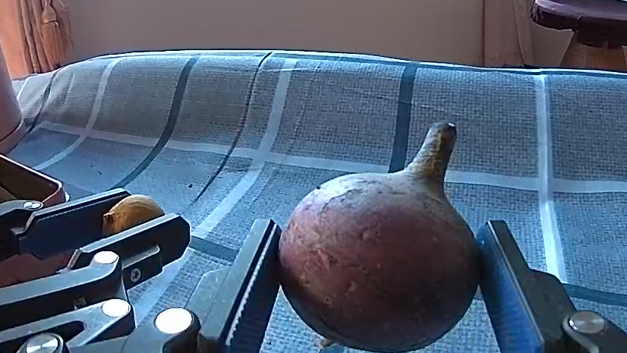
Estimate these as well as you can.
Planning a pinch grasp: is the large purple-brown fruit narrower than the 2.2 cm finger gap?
No

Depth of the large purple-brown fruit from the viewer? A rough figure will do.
The camera is 9 cm from the large purple-brown fruit.

